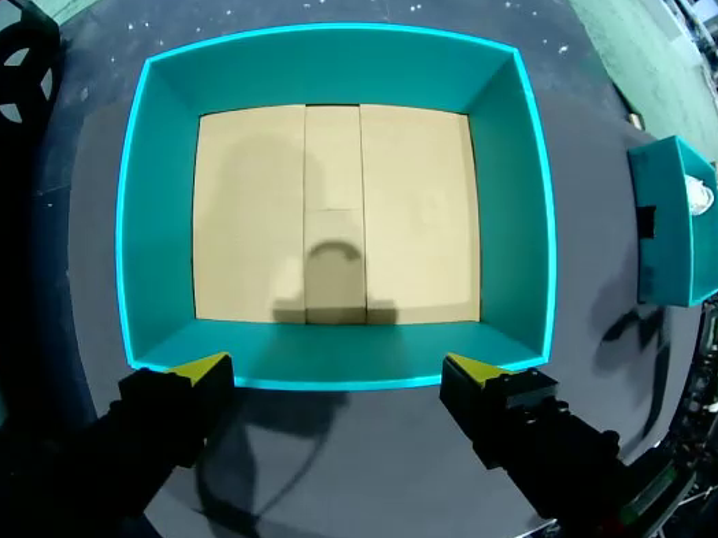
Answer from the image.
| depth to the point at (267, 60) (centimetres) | 21.9 |
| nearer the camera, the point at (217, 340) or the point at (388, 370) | point at (388, 370) |
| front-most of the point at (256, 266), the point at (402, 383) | point at (402, 383) |
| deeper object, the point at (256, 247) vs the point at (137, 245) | point at (256, 247) |
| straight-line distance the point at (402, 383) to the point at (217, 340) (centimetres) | 18.5 |
